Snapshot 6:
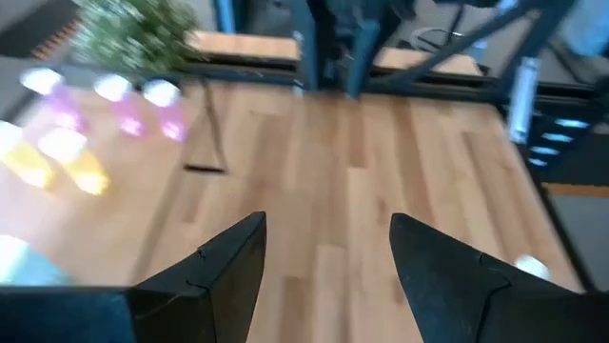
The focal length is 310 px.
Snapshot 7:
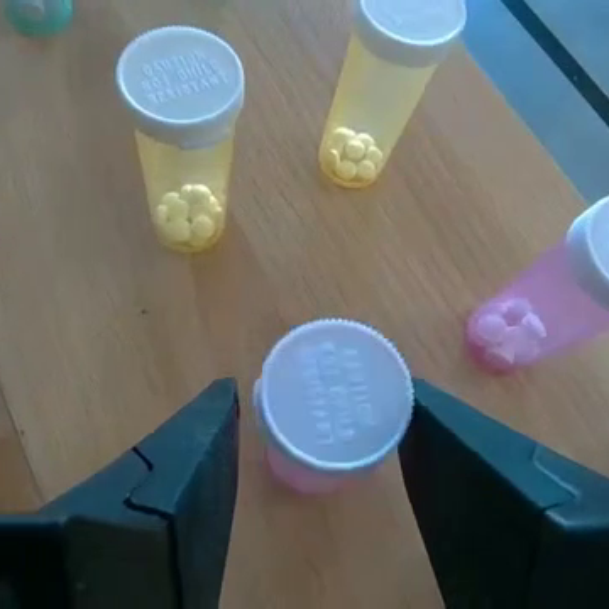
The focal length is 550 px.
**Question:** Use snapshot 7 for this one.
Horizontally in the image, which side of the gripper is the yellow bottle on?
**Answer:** left

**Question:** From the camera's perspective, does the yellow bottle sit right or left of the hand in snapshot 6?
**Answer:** left

